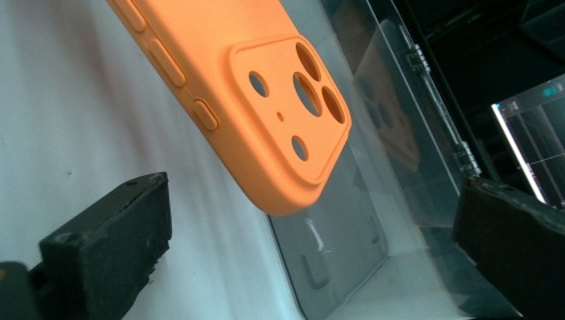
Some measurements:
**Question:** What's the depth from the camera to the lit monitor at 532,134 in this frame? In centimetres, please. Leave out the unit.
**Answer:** 118.2

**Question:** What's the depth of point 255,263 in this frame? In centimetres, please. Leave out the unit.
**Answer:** 15.5

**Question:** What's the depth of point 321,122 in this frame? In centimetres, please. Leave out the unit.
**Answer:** 9.8

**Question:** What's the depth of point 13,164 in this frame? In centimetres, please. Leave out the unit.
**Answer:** 9.4

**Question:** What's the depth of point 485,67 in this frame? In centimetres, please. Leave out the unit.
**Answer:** 135.1

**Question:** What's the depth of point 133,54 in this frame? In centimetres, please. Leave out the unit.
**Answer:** 14.8

